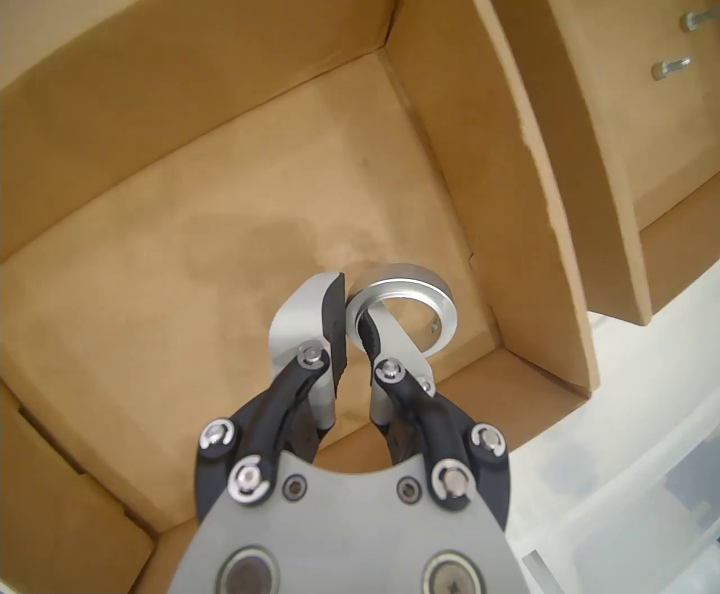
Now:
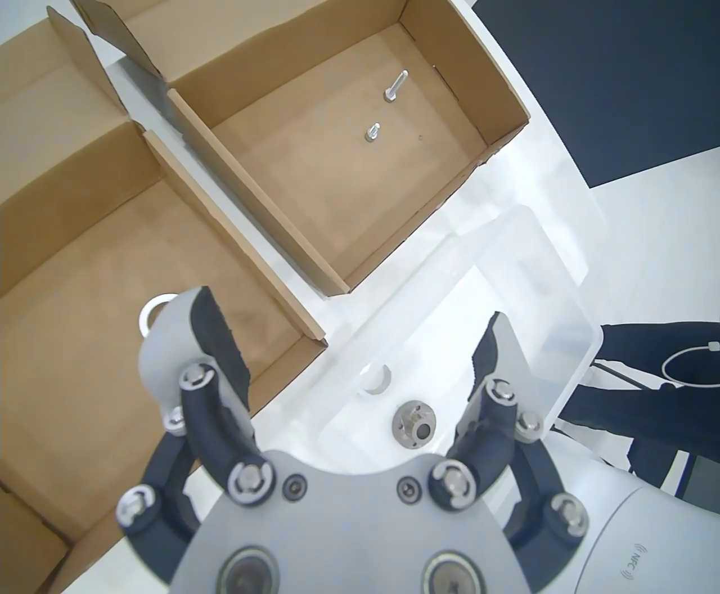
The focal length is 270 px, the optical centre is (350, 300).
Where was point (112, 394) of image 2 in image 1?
[244, 377]
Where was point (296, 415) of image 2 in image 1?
hidden
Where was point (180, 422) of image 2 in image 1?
on the gripper
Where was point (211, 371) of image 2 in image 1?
on the gripper
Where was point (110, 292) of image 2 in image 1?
[263, 230]
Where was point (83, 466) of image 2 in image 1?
[190, 458]
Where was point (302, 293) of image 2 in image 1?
hidden
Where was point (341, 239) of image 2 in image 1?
hidden
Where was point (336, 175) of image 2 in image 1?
[612, 116]
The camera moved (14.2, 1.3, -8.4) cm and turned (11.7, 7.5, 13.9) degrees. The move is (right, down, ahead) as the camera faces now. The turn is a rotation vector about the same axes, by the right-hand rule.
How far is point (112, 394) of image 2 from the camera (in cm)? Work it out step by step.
Match in image 1: (244, 377)
Lens distortion: too large to triangulate
Depth ≈ 22.5 cm
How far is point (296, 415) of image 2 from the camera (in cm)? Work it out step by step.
Match in image 1: hidden, so can't triangulate
Depth ≈ 27.5 cm
